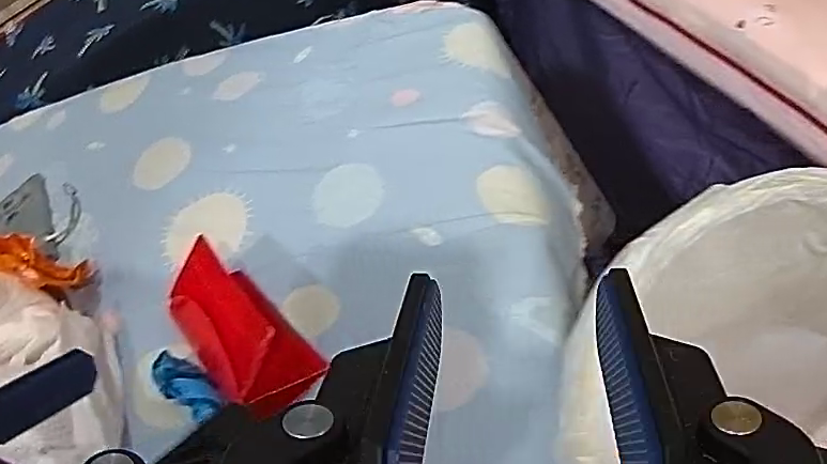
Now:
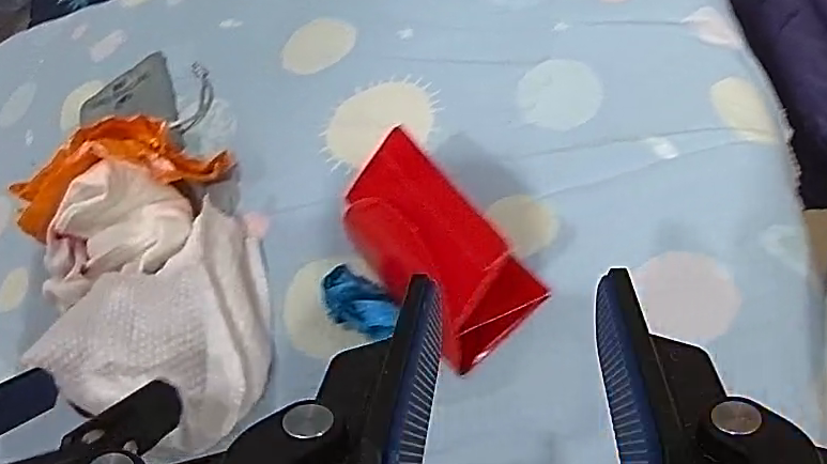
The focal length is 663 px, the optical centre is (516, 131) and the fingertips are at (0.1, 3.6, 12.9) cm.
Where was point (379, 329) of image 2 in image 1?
[192, 401]
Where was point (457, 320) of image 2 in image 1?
[241, 392]
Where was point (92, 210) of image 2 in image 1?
out of view
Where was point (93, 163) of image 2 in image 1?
out of view
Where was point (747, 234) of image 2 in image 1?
[501, 308]
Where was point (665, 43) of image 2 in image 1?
[444, 139]
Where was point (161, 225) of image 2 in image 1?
[36, 323]
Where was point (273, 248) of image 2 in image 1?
[124, 340]
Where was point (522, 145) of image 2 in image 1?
[315, 242]
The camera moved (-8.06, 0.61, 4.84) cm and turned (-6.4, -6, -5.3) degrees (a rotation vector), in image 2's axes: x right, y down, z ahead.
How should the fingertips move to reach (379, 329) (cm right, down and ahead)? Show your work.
In image 1: (192, 401)
Lens distortion: too large to triangulate
Estimated depth ≈ 25.6 cm
Right of the camera ≈ -5.5 cm
Down from the camera ≈ 8.0 cm
From the fingertips = (right, down, depth) - fingertips = (-5.5, 8.0, 25.6) - (0.1, 3.6, 12.9) = (-5.6, 4.4, 12.7) cm
Would the fingertips close on that exact spot? no
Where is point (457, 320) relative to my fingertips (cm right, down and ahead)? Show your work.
In image 1: (241, 392)
Lens distortion: too large to triangulate
Estimated depth ≈ 23.0 cm
Right of the camera ≈ -2.1 cm
Down from the camera ≈ 6.8 cm
From the fingertips = (right, down, depth) - fingertips = (-2.1, 6.8, 23.0) - (0.1, 3.6, 12.9) = (-2.2, 3.2, 10.1) cm
Would the fingertips close on that exact spot? no
